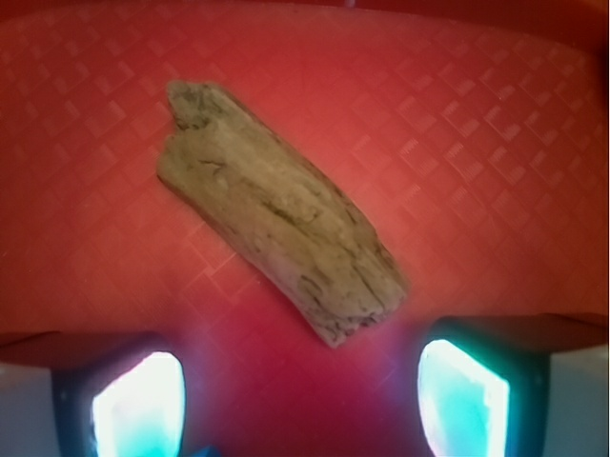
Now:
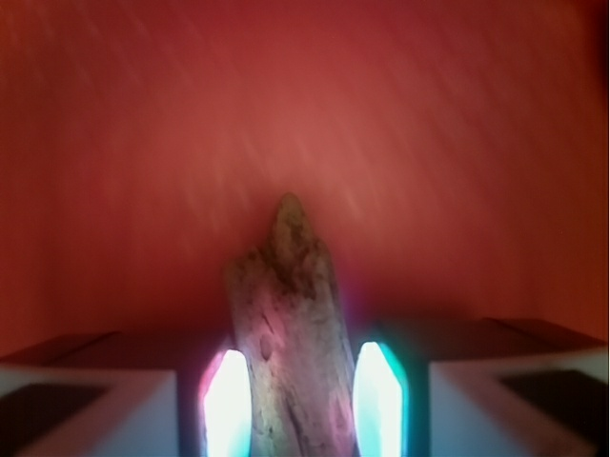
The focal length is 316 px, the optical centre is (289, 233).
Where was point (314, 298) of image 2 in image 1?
moved
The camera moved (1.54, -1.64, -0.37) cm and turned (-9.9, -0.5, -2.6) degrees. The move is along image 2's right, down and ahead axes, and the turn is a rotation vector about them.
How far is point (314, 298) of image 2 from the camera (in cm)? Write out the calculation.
In image 1: it moved, so can't triangulate
Depth ~ 6.7 cm
